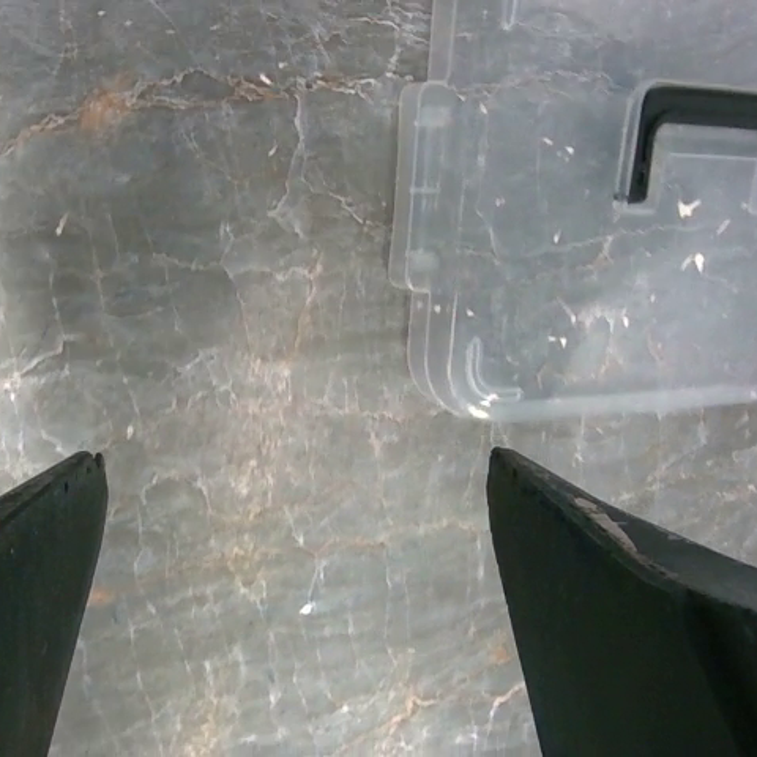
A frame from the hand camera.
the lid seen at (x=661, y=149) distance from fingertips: 21.7 centimetres
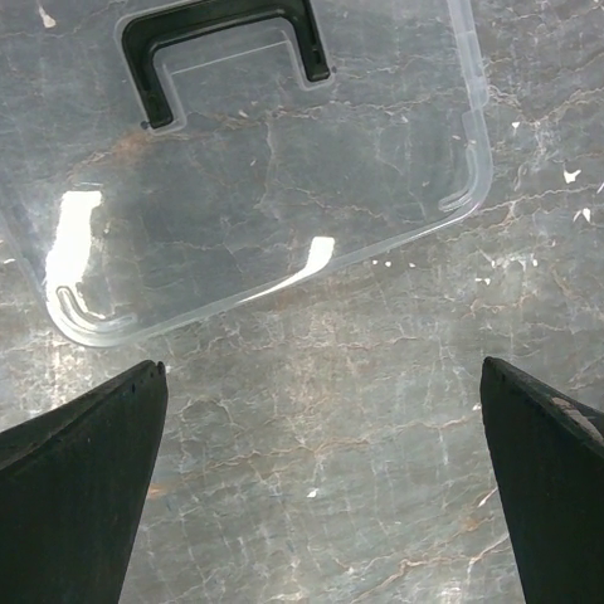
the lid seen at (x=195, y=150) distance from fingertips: 14.2 centimetres
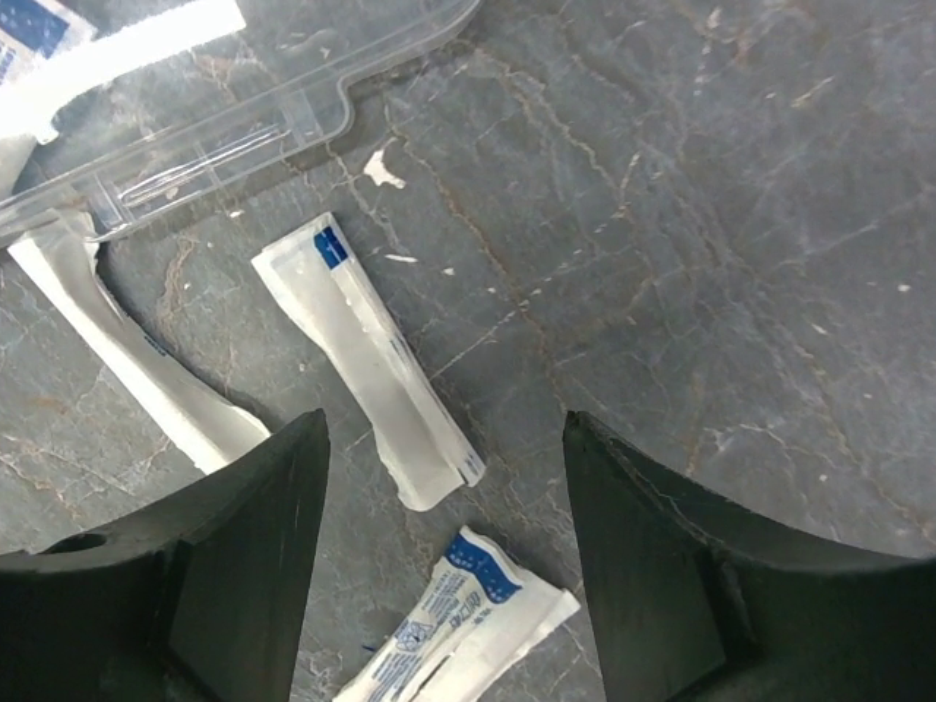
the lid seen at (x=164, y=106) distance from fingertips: 10.1 centimetres
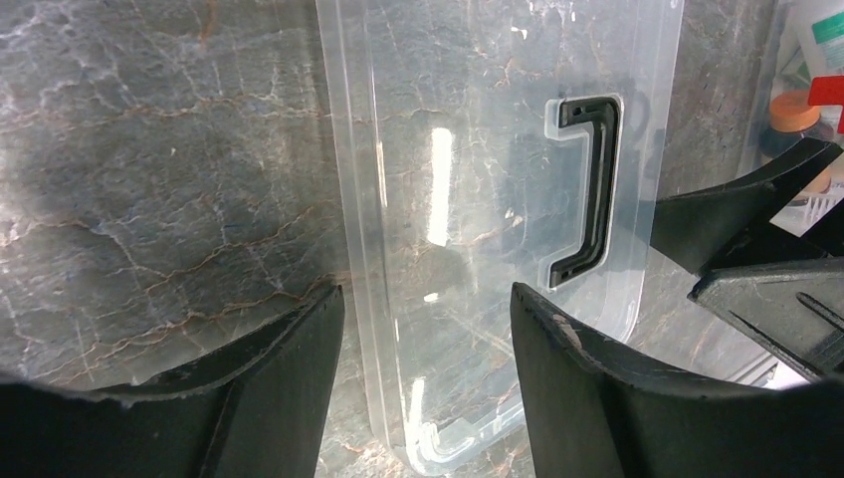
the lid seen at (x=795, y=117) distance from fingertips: 35.2 centimetres
